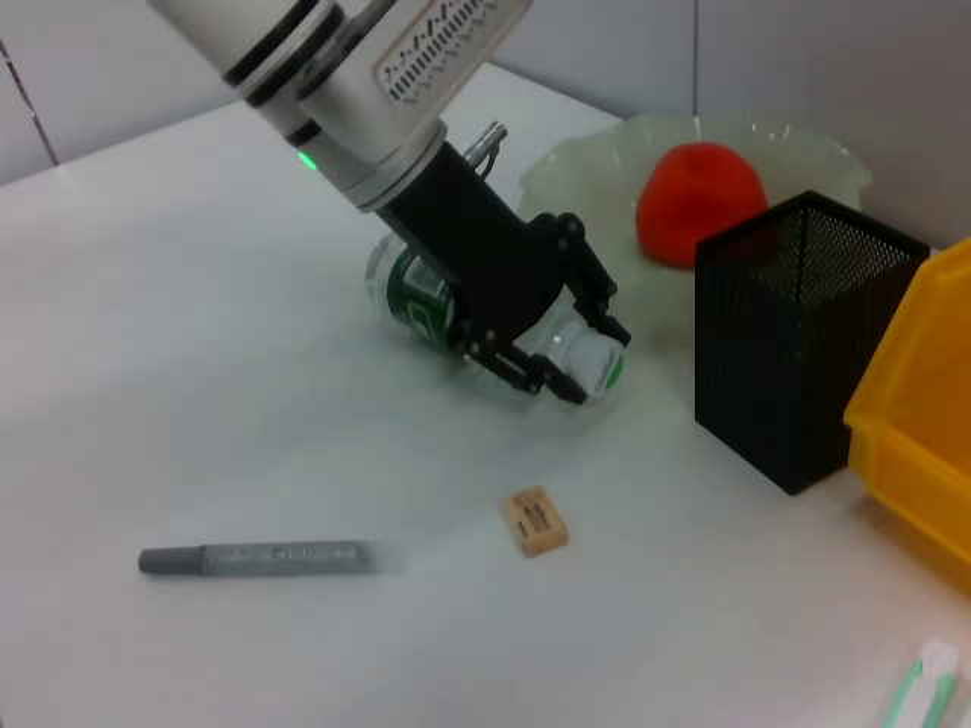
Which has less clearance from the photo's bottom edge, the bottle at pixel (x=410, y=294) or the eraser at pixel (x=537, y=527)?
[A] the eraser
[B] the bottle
A
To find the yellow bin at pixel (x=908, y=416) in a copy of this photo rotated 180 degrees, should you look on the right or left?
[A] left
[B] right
A
